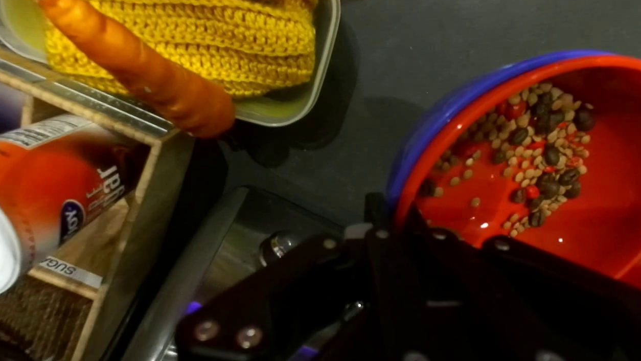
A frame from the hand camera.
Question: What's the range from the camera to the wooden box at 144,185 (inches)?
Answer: 10.9 in.

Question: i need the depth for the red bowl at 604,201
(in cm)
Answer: About 18.4 cm from the camera.

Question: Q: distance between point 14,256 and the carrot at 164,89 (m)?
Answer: It comes to 0.115 m.

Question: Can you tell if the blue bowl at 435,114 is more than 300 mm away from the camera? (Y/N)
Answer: N

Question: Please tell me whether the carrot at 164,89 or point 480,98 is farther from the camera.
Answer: The carrot at 164,89 is the farther one.

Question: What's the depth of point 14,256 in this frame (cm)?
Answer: About 19.3 cm from the camera.

